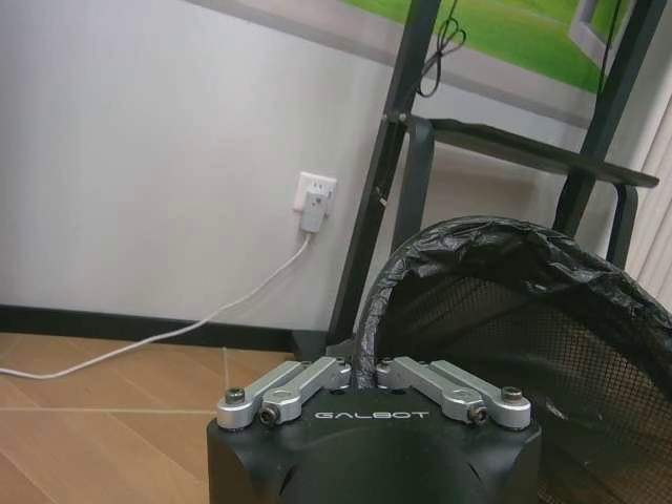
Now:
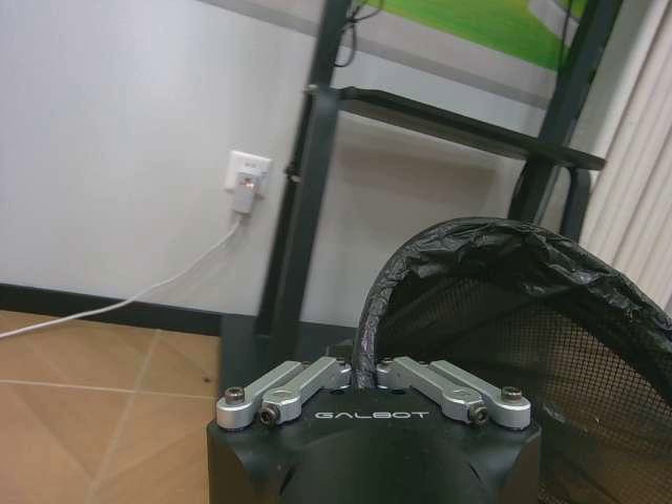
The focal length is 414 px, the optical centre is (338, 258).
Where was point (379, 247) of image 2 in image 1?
hidden
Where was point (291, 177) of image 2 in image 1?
[379, 201]
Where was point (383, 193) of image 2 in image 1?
[438, 209]
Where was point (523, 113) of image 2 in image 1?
[560, 132]
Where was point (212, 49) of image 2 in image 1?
[287, 77]
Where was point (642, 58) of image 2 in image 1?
out of view
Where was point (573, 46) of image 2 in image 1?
[611, 74]
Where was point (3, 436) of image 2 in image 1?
[136, 464]
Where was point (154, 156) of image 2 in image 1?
[229, 181]
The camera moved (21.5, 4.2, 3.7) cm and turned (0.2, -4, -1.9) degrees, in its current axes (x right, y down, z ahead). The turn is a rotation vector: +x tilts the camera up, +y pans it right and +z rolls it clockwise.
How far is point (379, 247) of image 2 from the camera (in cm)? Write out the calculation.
Match in image 1: hidden, so can't triangulate
Estimated depth ≈ 100.4 cm
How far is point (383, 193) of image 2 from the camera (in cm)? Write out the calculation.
Match in image 1: (438, 209)
Lens distortion: small
With the camera's turn undone = (438, 209) rotated by (-0.2, 4, 1.9) degrees = (471, 213)
Shift in x = 471 − 383 = 88 px
Pixels from centre = 471 − 338 = 133 px
Depth = (focal length × move right − pixels from centre × move ahead) ÷ shift = (414 × 21.5 − 133 × 3.7) ÷ 88 = (8901 − 492.1) ÷ 88 = 8408.9 ÷ 88 = 95.6 cm
